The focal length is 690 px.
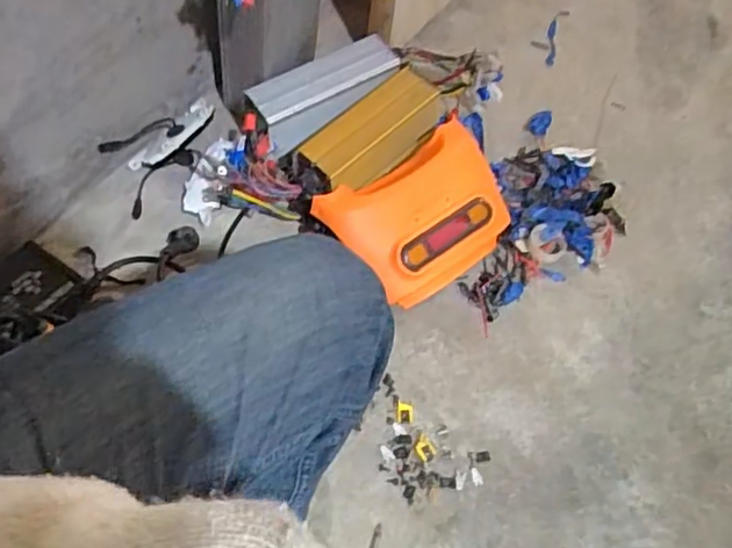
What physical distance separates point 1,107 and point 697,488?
3.100 feet

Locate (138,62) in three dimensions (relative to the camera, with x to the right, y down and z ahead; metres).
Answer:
(-0.320, -0.299, 0.968)

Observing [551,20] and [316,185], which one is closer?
[316,185]

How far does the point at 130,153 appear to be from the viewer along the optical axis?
1.009m

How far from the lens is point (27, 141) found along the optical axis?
0.857 meters

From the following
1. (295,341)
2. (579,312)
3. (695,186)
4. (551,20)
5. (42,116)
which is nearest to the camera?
(295,341)

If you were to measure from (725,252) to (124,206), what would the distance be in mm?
900

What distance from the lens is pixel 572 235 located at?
3.293 ft

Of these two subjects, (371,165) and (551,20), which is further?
(551,20)

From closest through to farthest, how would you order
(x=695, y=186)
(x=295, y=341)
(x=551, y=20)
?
(x=295, y=341), (x=695, y=186), (x=551, y=20)

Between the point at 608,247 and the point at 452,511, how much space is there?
45.4 centimetres

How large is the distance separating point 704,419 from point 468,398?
309 millimetres

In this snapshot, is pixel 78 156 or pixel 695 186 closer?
pixel 78 156

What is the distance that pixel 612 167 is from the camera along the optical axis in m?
1.105

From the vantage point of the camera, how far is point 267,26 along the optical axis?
3.375 feet

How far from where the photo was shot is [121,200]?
1.017 meters

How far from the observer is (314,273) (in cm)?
42.5

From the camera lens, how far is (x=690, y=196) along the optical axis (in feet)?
3.538

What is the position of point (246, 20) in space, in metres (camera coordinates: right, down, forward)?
(-0.176, -0.376, 1.017)

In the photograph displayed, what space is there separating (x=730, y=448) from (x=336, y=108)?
697 mm

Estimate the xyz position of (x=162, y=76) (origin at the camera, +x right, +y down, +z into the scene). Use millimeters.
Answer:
(-301, -293, 1014)

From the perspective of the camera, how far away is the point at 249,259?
42.4 cm

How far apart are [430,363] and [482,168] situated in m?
0.288
